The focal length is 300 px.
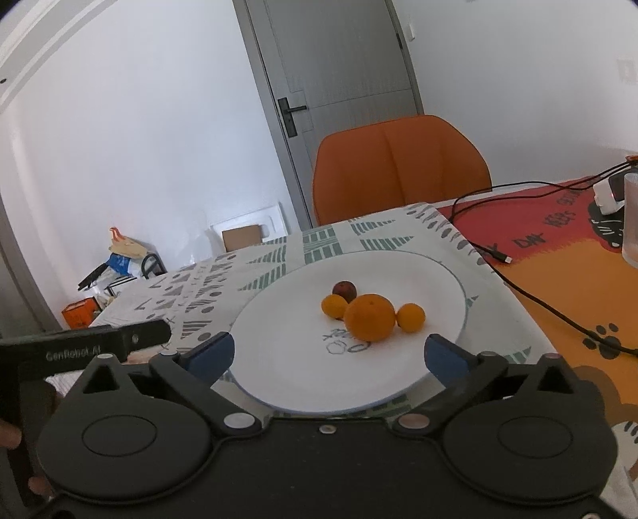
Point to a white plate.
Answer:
(279, 359)

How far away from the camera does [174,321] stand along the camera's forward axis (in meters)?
0.357

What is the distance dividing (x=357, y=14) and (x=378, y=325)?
1.783m

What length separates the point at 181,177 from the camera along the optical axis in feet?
5.231

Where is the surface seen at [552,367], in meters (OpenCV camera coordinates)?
(0.067, 0.031, 0.066)

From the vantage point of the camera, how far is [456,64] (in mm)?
945

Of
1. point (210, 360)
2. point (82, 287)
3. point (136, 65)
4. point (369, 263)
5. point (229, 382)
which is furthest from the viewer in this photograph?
point (82, 287)

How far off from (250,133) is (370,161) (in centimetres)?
106.6

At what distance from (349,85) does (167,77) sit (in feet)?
3.558

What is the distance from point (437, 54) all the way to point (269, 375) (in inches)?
57.40

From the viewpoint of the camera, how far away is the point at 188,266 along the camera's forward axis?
0.558 metres

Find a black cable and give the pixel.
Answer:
[530, 296]

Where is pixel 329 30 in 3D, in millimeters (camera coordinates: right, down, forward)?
(5, -1300, 1281)

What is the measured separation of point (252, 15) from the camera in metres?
1.201

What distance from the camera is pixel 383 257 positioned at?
1.014ft

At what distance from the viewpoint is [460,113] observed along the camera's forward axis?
43.49 inches

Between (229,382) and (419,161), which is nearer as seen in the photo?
(229,382)

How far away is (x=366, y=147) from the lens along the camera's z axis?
2.426ft

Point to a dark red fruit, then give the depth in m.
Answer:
(344, 290), 0.297 m

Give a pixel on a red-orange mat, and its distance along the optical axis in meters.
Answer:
(558, 256), 0.279 meters

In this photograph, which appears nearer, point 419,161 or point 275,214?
point 419,161
